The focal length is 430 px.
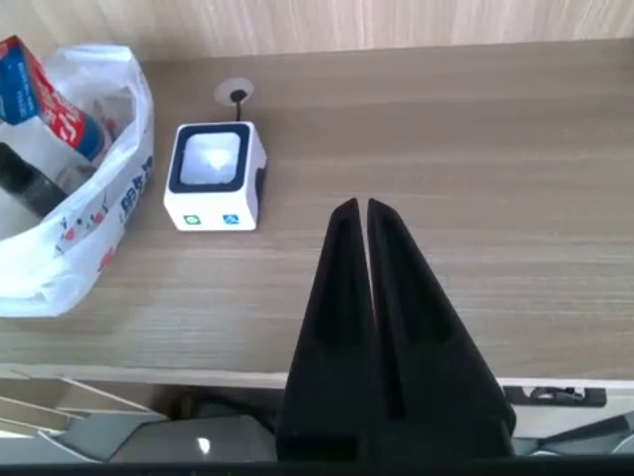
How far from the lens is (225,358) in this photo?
1.393 feet

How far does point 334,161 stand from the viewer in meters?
0.54

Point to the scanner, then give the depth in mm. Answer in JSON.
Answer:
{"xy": [214, 172], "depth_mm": 473}

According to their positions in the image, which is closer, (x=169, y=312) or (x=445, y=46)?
(x=169, y=312)

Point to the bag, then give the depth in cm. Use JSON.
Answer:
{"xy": [9, 259], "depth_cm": 40.8}

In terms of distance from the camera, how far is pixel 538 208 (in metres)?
0.48

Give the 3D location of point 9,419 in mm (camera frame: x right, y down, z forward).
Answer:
(-678, 402, 963)

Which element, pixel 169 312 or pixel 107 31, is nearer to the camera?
pixel 169 312

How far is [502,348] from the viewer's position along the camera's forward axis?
1.331ft

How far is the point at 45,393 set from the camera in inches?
38.71

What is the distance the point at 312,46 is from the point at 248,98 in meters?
0.13

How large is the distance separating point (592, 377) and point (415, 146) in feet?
1.03

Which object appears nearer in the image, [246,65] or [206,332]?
[206,332]

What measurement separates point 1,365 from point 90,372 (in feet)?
0.29

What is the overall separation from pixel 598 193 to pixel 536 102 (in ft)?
0.50

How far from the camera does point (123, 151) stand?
1.526 ft

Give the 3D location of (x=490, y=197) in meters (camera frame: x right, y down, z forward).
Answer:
(0.200, -0.046, 0.492)

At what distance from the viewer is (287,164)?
543mm

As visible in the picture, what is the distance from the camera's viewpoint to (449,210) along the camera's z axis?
487 mm
